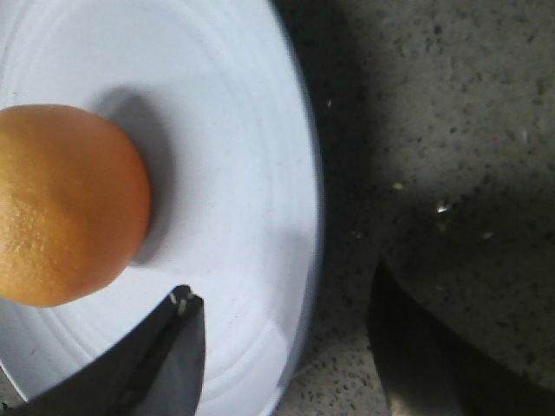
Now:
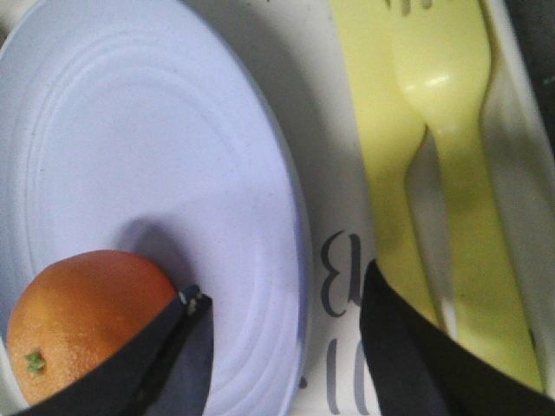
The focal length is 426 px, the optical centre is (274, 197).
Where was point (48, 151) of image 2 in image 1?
out of view
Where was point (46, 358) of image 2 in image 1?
out of view
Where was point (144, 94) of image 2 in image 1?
out of view
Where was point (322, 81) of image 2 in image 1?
out of view
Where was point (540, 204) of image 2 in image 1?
out of view
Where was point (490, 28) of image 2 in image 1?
out of view
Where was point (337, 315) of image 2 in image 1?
out of view
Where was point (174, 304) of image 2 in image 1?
on the gripper
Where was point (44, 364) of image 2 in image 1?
out of view
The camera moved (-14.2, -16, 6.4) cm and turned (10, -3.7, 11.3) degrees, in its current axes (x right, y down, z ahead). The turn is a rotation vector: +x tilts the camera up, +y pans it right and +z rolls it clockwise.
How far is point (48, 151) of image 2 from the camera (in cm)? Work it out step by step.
Same point in image 1: out of view, so can't triangulate
Estimated depth ≈ 25.2 cm
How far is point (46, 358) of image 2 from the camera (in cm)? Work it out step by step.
Same point in image 1: out of view, so can't triangulate
Estimated depth ≈ 15.6 cm
